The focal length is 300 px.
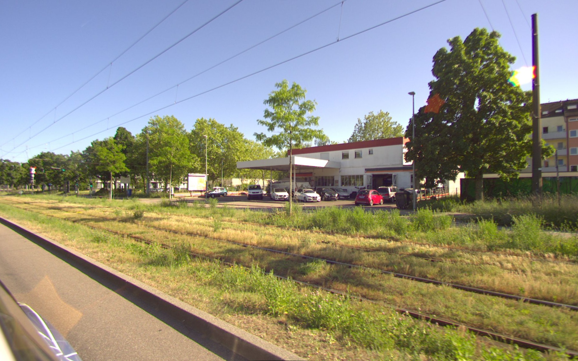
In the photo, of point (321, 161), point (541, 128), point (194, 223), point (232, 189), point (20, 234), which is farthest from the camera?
point (232, 189)

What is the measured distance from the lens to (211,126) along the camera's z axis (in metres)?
57.2

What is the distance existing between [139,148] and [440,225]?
58.7 m

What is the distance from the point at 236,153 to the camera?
180 ft

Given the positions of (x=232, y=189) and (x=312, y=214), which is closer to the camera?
(x=312, y=214)

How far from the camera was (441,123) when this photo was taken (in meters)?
22.1

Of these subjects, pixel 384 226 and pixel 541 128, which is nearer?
pixel 384 226

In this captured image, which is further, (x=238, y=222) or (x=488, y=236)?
(x=238, y=222)

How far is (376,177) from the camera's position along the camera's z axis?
41.5 m

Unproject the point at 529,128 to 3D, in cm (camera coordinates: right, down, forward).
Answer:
(1615, -326, 1984)

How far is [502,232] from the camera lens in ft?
26.8

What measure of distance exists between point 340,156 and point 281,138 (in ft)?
94.7

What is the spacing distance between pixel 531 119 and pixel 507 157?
278 cm

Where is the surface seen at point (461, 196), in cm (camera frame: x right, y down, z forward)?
(1685, 156, 2861)

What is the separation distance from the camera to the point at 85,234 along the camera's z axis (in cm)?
849

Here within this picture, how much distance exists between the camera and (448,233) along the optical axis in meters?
8.27

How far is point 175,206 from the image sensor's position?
18222 millimetres

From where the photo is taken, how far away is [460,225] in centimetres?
938

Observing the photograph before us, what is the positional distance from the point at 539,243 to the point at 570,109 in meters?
59.6

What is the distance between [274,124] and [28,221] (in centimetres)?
1014

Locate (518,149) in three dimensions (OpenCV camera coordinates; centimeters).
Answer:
(1840, -228, 2361)

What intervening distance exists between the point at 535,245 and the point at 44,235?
12.2m

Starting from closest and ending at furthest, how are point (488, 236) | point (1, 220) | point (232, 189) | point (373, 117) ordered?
point (488, 236) → point (1, 220) → point (232, 189) → point (373, 117)
